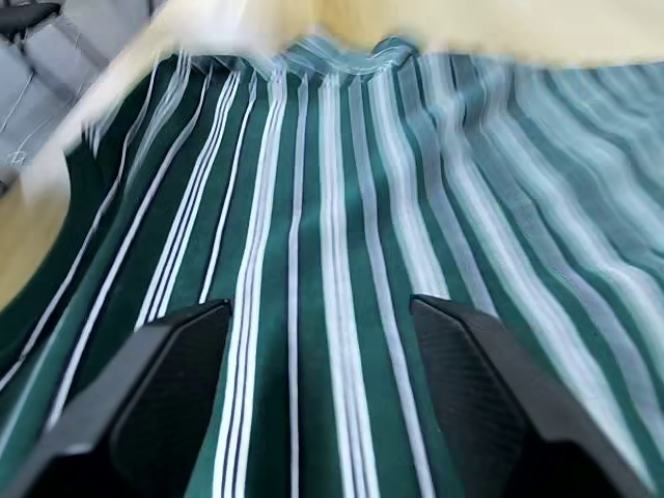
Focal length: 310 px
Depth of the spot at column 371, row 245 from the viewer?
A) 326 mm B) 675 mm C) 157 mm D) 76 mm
C)

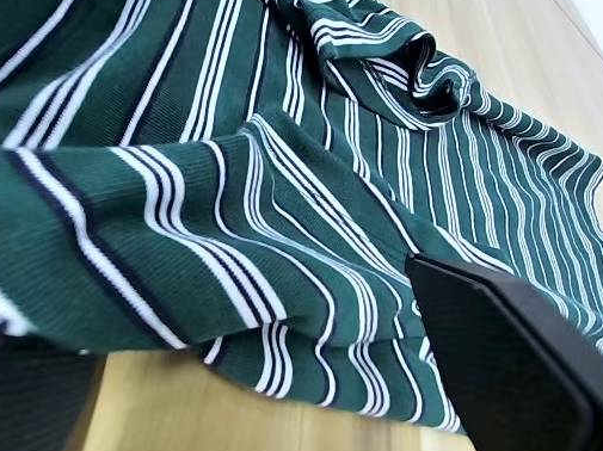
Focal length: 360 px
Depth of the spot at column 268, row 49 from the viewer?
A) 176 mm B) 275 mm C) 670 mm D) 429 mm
A)

